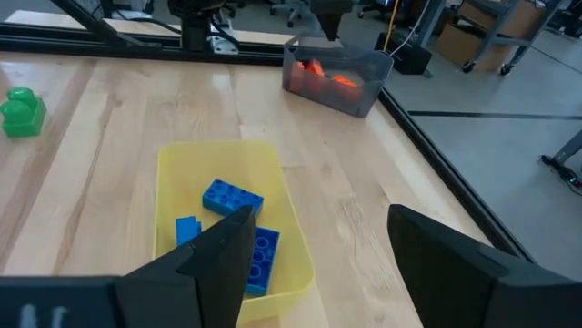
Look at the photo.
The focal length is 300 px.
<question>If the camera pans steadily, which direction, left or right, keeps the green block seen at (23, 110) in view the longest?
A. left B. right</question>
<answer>A</answer>
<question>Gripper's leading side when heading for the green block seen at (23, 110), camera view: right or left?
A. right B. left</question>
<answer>B</answer>
